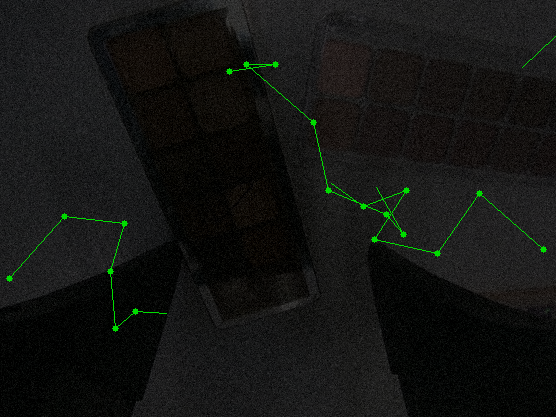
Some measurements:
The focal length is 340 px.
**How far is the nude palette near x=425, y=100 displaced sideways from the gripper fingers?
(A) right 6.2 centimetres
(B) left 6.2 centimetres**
A

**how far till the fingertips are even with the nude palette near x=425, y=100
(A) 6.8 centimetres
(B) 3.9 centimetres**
B

